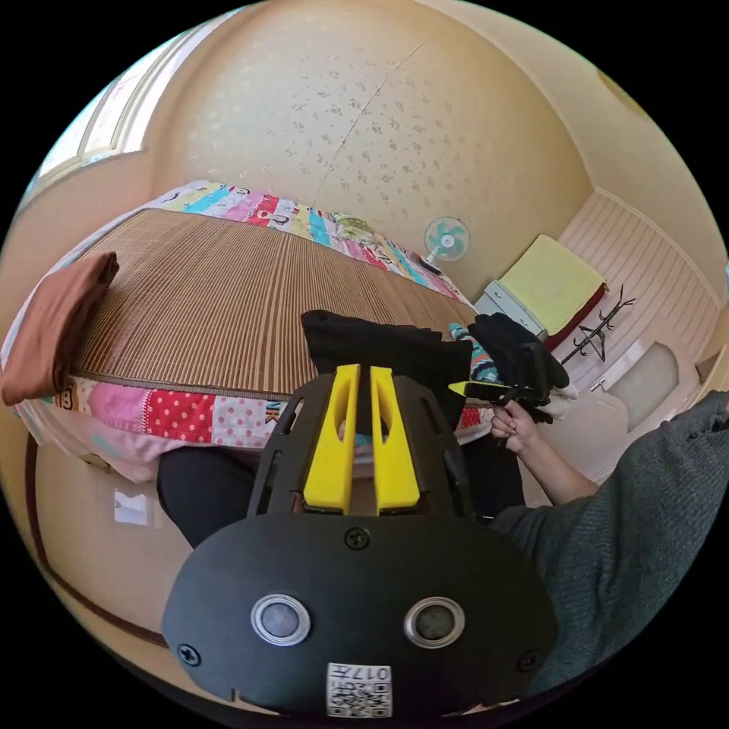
point 405,279 camera depth	129.4 centimeters.
point 399,209 camera depth	170.7 centimeters.
point 252,271 camera depth	59.2 centimeters.
point 454,208 camera depth	174.4 centimeters.
point 194,414 camera depth	29.3 centimeters.
point 486,413 camera depth	74.5 centimeters.
straight-line distance point 454,208 to point 399,209	61.2 centimeters.
distance from camera to point 350,290	83.1 centimeters.
